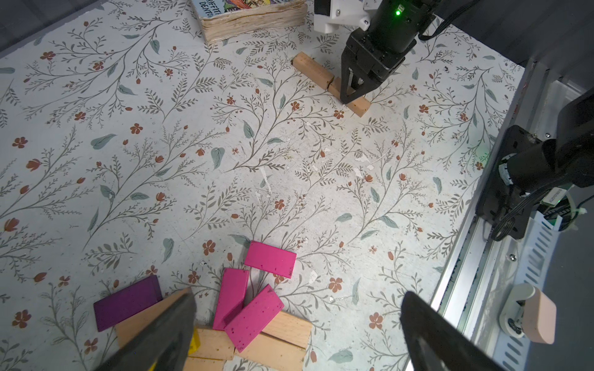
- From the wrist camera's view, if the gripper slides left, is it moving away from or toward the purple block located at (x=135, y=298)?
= toward
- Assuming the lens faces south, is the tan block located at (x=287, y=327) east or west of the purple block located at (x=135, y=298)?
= west
